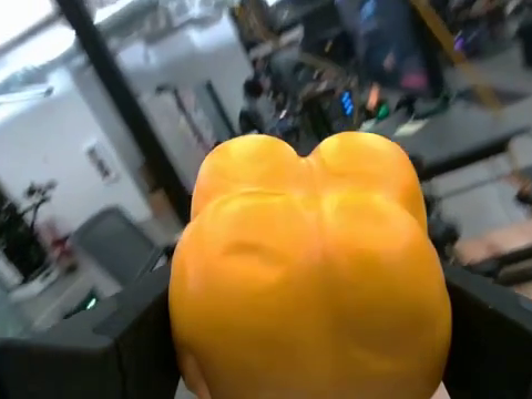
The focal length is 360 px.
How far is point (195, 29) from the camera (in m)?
4.68
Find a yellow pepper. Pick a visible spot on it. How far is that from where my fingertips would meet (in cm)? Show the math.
Where the fingertips would meet: at (308, 262), depth ≈ 10.9 cm
Yellow pepper: at (311, 308), depth ≈ 6.9 cm
Ahead = object depth − fingertip depth = 6.9 − 10.9 = -4.0 cm
Right of the fingertips ≈ -0.3 cm
Down from the fingertips ≈ 0.2 cm
Straight-line distance = √(ahead² + right² + down²) = √((-4.0)² + (-0.3)² + 0.2²) = 4.0 cm
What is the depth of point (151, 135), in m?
0.59
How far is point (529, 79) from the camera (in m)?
3.97
